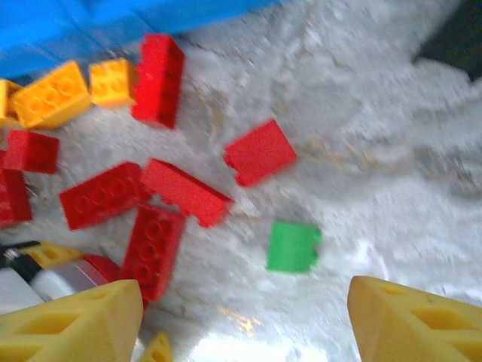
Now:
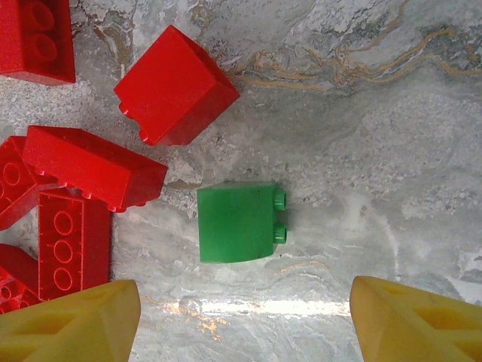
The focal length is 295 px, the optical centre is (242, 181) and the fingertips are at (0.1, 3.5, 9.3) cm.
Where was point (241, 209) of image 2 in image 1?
[297, 237]
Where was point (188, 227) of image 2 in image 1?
[243, 246]
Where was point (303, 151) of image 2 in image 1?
[335, 207]
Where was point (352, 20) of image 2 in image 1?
[374, 133]
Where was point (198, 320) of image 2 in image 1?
[237, 319]
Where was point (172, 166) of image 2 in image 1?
[239, 202]
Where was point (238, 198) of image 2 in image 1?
[297, 230]
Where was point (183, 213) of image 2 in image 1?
[241, 236]
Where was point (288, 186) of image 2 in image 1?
[321, 228]
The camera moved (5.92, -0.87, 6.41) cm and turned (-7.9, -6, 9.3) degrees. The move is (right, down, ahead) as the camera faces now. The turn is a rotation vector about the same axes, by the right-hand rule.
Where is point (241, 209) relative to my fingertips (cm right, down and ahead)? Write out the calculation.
Match in image 1: (297, 237)
Lens distortion: small
Corrected for the turn = (297, 237) rotated by (7.9, 6, -9.3) degrees = (334, 185)
Parallax in x = 334 - 241 = 93 px
Pixels from centre = 334 - 242 = 92 px
Depth = (focal length × move right - pixels from centre × move ahead) / parallax = (295 × 5.92 - 92 × 6.41) / 93 = (1746.4 - 589.72) / 93 = 1156.68 / 93 = 12.4 cm
Right of the camera = (x - centre x) × depth / focal length = (241 - 242) × 12.4 / 295 = 0.0 cm
Down from the camera = (y - centre y) × depth / focal length = (209 - 181) × 12.4 / 295 = 1.2 cm
From the fingertips = (right, down, depth) - fingertips = (0.0, 1.2, 12.4) - (0.1, 3.5, 9.3) = (-0.1, -2.3, 3.1) cm
Would the fingertips close on that exact spot? no
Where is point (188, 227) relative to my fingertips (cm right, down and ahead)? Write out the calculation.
Match in image 1: (243, 246)
Lens distortion: small
Corrected for the turn = (243, 246) rotated by (7.9, 6, -9.3) degrees = (281, 201)
Parallax in x = 281 - 188 = 93 px
Pixels from centre = 281 - 242 = 39 px
Depth = (focal length × move right - pixels from centre × move ahead) / parallax = (295 × 5.92 - 39 × 6.41) / 93 = (1746.4 - 249.99) / 93 = 1496.41 / 93 = 16.1 cm
Right of the camera = (x - centre x) × depth / focal length = (188 - 242) × 16.1 / 295 = -2.9 cm
Down from the camera = (y - centre y) × depth / focal length = (227 - 181) × 16.1 / 295 = 2.5 cm
From the fingertips = (right, down, depth) - fingertips = (-2.9, 2.5, 16.1) - (0.1, 3.5, 9.3) = (-3.0, -1.0, 6.8) cm
Would the fingertips close on that exact spot? no
